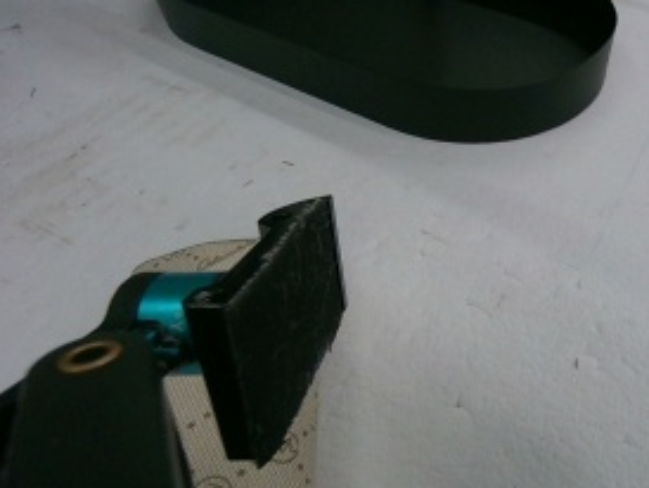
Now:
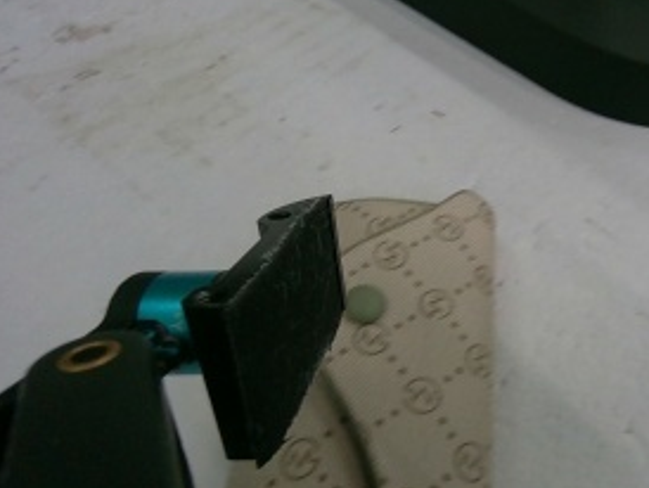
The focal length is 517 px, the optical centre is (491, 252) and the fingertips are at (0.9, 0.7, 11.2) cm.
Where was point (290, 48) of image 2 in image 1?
[149, 128]
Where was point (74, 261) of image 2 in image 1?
out of view
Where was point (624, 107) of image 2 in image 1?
[458, 130]
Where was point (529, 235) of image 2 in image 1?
[370, 253]
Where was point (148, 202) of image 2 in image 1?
[9, 285]
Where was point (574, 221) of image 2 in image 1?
[411, 234]
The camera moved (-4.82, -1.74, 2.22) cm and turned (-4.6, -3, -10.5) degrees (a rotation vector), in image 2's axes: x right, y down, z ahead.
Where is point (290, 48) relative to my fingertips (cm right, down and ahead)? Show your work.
Match in image 1: (149, 128)
Lens distortion: small
Corrected for the turn = (149, 128) rotated by (4.6, 3, 10.5) degrees = (209, 30)
Shift in x = 209 − 290 = -81 px
Pixels from centre = 209 − 491 = -282 px
Depth = (focal length × move right − pixels from centre × move ahead) ÷ shift = (517 × (-4.82) − (-282) × 2.22) ÷ (-81) = (-2491.94 − (-626.04)) ÷ (-81) = -1865.9 ÷ (-81) = 23.0 cm
Right of the camera = (x − centre x) × depth ÷ focal length = (290 − 491) × 23.0 ÷ 517 = -8.9 cm
Down from the camera = (y − centre y) × depth ÷ focal length = (48 − 252) × 23.0 ÷ 517 = -9.1 cm
From the fingertips = (right, down, depth) − fingertips = (-8.9, -9.1, 23.0) − (0.9, 0.7, 11.2) = (-9.8, -9.8, 11.8) cm
Is that point where the fingertips would close? no
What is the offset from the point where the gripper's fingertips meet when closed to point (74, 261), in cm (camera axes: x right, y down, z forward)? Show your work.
Match in image 1: out of view, so can't triangulate
Depth ≈ 15.9 cm
Right of the camera ≈ -13.0 cm
Down from the camera ≈ 0.3 cm
From the fingertips = (right, down, depth) − fingertips = (-13.0, 0.3, 15.9) − (0.9, 0.7, 11.2) = (-13.9, -0.4, 4.7) cm
Is that point where the fingertips would close? no
